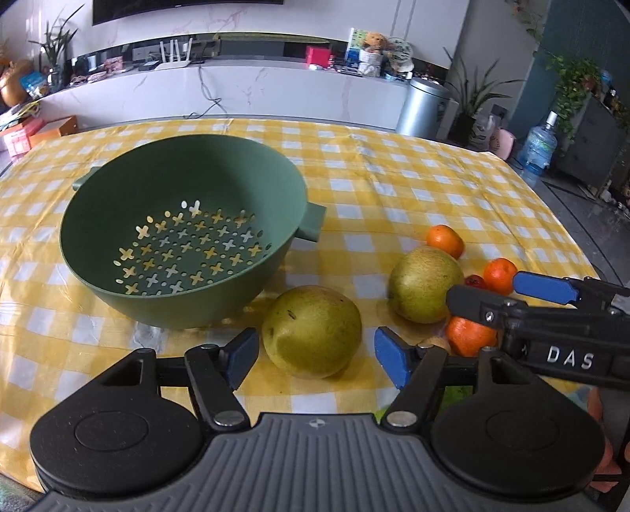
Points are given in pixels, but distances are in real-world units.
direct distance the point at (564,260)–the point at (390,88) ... 152 centimeters
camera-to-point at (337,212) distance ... 34 centimeters
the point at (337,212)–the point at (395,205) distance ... 9 centimeters
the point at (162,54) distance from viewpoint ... 126 centimeters
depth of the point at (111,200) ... 22 centimeters
